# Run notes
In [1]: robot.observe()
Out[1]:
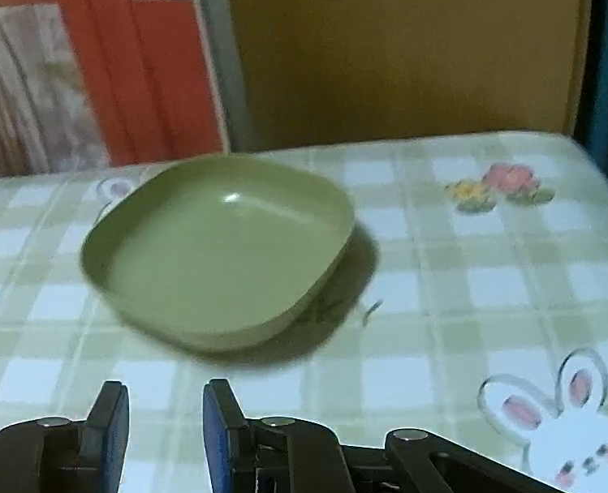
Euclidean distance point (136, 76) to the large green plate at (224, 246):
17.5 centimeters
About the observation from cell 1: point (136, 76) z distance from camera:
45.6 centimeters
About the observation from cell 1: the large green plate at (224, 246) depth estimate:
37.9 centimeters
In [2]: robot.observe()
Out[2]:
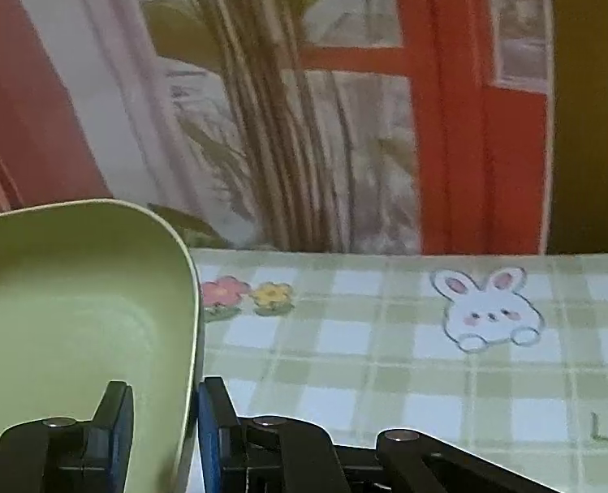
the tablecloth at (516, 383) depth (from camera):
35.9 centimeters
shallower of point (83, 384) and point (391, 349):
point (83, 384)
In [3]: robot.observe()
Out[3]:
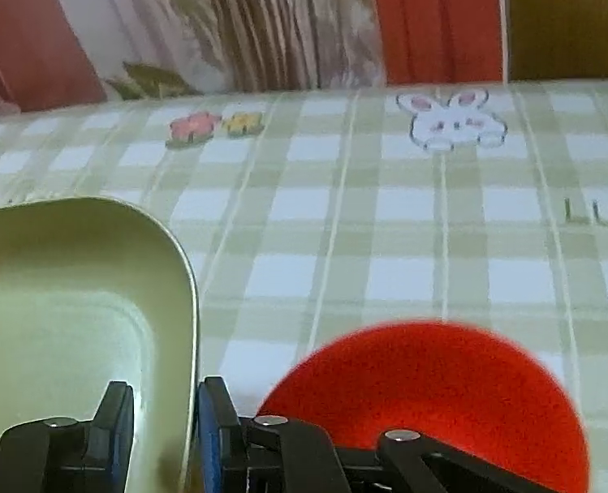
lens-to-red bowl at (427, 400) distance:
23.5 centimeters
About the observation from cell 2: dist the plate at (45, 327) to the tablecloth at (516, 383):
28.7 centimeters
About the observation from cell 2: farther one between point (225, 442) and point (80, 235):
point (80, 235)
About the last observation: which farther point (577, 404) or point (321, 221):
point (321, 221)
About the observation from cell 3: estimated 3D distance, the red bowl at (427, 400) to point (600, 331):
11.1 centimeters
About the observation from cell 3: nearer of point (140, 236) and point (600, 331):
point (140, 236)
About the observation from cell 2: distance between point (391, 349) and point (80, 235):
26.2 centimeters
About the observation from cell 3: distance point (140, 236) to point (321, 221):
20.2 centimeters
